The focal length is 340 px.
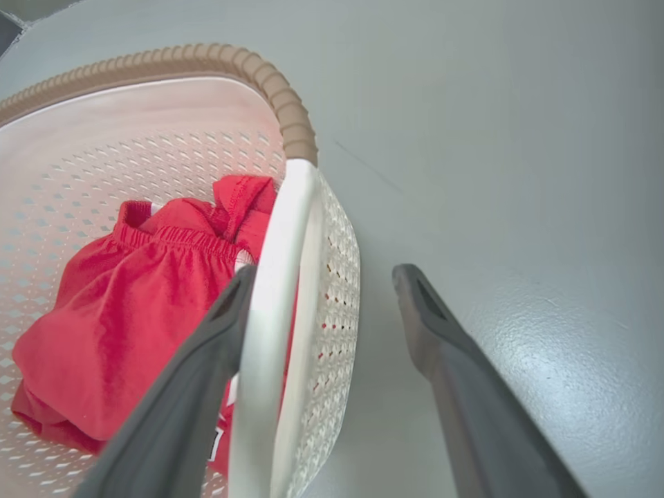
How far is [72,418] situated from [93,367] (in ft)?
0.094

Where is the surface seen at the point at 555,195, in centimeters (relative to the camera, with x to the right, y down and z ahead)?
(13.1, -3.1, 20.2)

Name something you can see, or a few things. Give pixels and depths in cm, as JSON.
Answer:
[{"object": "basket", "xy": [81, 166], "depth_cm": 21.2}]

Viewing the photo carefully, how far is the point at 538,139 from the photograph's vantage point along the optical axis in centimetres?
21.3

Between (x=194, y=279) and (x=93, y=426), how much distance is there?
0.302 ft

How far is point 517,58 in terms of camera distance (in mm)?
230

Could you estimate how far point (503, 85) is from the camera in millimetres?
228

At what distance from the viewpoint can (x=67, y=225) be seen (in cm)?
23.6

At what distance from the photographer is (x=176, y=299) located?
0.196m

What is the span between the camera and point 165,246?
0.675 ft

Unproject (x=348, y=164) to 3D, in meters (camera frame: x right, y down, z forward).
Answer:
(0.013, -0.061, 0.248)

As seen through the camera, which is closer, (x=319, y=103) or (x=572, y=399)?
(x=572, y=399)

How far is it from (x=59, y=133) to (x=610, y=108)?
1.073ft

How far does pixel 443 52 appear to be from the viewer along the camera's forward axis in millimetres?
247

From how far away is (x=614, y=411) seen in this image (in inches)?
6.64

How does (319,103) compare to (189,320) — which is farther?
(319,103)

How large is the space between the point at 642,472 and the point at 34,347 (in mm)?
322
